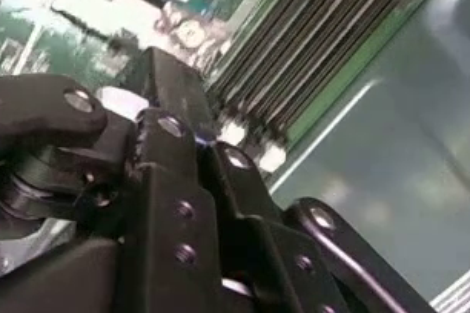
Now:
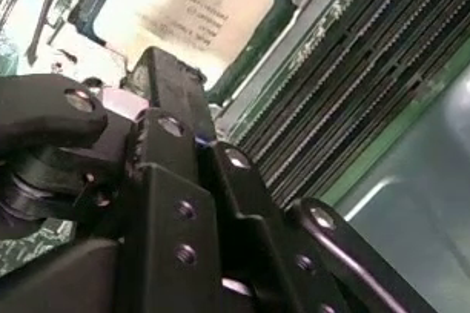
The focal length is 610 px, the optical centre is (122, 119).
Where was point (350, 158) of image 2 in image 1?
[341, 63]
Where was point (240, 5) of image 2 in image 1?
out of view
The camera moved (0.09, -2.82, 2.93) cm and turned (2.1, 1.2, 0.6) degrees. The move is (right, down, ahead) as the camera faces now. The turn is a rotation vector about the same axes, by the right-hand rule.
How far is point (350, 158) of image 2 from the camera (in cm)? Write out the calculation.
In image 1: (341, 63)
Lens distortion: small
Corrected for the turn = (341, 63) rotated by (-2.1, -1.2, -0.6) degrees = (326, 84)
Disparity in y = 84 − 158 = -74 px
Pixels from centre = 84 − 119 = -35 px
Depth = (focal length × move down − pixels from centre × move ahead) ÷ disparity = (610 × (-2.82) − (-35) × 2.93) ÷ (-74) = (-1720.2 − (-102.55)) ÷ (-74) = -1617.65 ÷ (-74) = 21.9 cm
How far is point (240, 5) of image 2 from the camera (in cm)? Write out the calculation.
In image 1: out of view, so can't triangulate
Depth ≈ 18.0 cm
